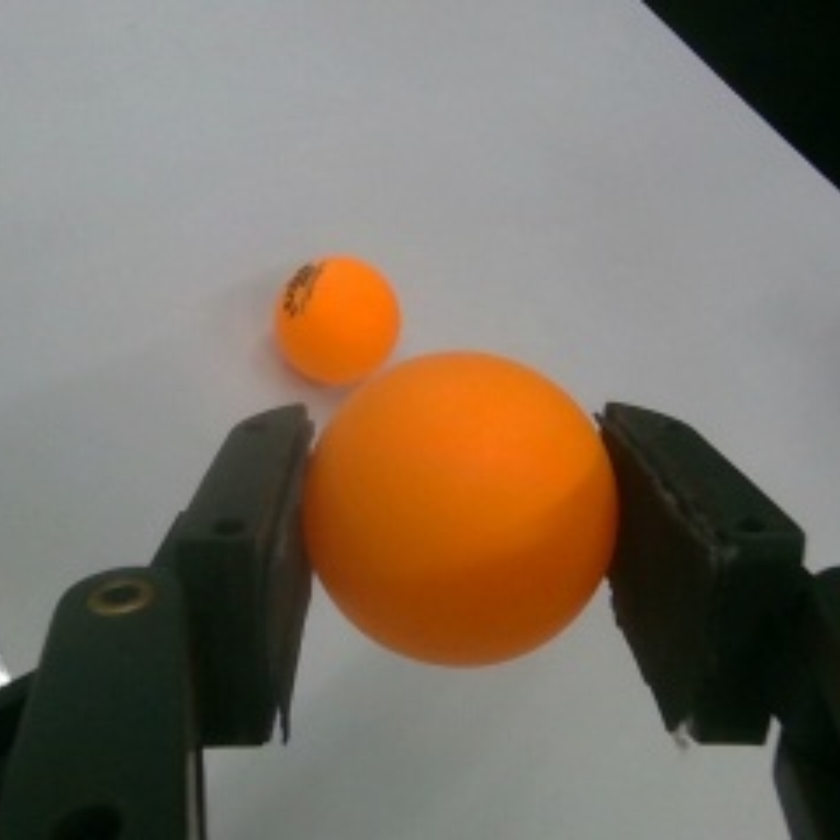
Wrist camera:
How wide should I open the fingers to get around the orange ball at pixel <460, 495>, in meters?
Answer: 0.036 m
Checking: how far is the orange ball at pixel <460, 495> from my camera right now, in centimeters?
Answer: 7.9 cm
